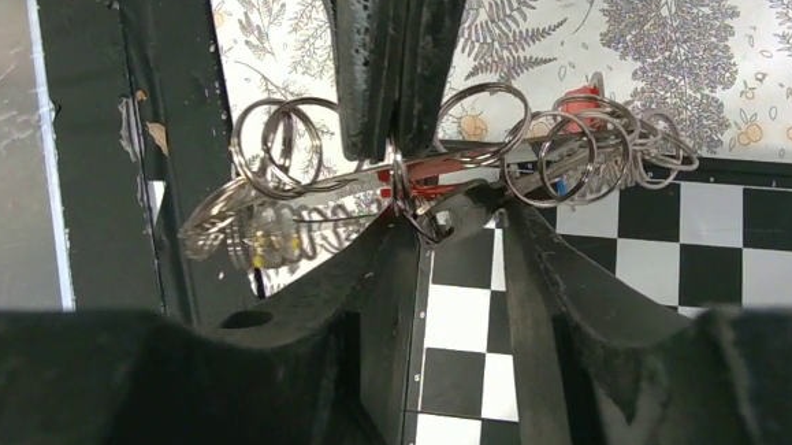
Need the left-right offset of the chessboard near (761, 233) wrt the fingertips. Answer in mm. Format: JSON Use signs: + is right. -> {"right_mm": 173}
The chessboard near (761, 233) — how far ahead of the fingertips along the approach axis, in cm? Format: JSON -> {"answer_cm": 9.3}
